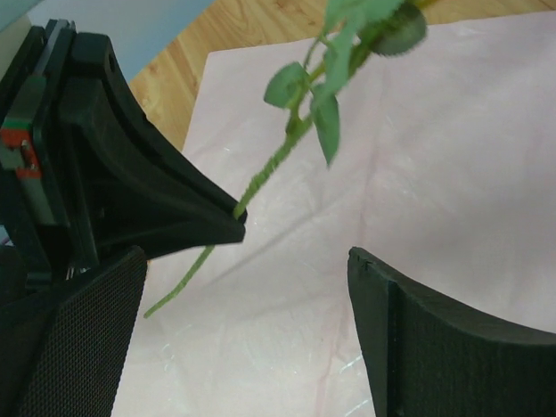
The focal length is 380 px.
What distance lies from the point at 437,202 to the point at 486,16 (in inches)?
8.01

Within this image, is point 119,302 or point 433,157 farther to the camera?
point 433,157

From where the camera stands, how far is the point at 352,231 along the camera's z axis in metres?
0.40

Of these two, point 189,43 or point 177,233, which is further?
point 189,43

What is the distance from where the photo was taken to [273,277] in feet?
1.41

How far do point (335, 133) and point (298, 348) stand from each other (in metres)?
0.30

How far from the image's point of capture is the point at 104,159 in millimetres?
134

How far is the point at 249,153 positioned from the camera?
0.49m

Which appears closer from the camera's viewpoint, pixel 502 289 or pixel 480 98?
pixel 502 289

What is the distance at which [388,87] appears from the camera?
16.82 inches

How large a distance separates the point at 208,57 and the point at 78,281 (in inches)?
20.89

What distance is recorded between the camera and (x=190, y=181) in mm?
188

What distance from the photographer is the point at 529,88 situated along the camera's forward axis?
36.4 centimetres

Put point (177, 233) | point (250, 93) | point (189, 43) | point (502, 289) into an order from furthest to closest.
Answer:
point (189, 43) → point (250, 93) → point (502, 289) → point (177, 233)

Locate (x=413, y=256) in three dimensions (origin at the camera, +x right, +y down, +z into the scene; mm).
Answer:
(129, 45, 371)

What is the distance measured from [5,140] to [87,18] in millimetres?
562

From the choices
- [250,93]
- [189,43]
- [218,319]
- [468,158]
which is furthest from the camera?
[189,43]

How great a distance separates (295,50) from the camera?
0.50 m

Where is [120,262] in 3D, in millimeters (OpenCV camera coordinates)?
(-51, 17, 121)

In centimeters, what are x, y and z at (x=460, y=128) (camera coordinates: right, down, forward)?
(17.9, -7.9, 38.2)

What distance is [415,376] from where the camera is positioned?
87 mm

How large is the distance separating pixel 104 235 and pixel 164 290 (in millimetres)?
338

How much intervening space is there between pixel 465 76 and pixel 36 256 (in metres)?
0.41
